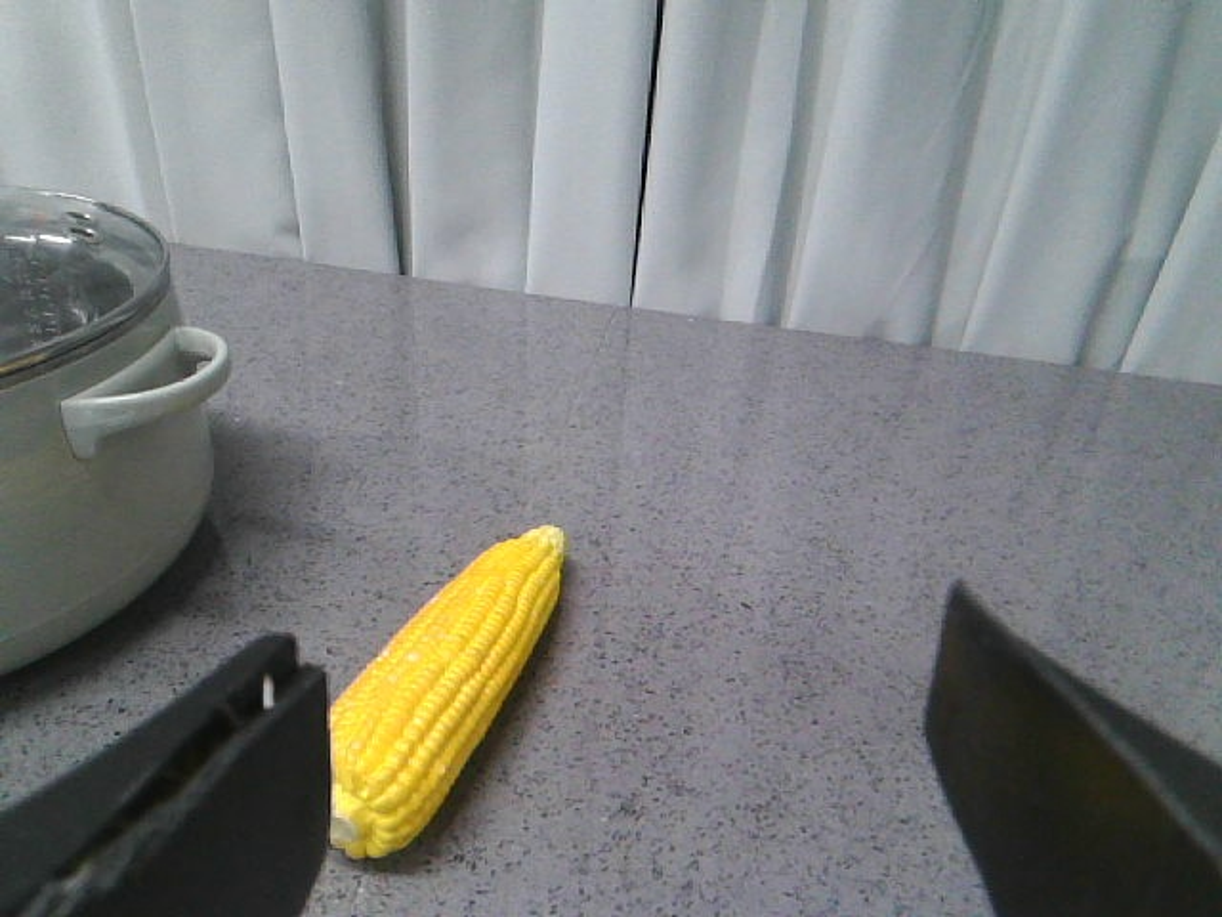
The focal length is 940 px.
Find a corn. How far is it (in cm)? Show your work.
Location: (422, 705)
Edges: (384, 648), (492, 716)
Size in the image = √((492 - 384)² + (716 - 648)²) = 128 px
Real size ≈ 4.8 cm
Depth = focal length · real size / size in the image = 940 · 4.8 / 128 = 35.2 cm
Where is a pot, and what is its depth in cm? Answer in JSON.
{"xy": [107, 381], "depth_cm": 35.7}
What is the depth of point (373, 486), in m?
0.526
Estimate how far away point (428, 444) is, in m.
0.569
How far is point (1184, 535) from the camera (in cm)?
54.4
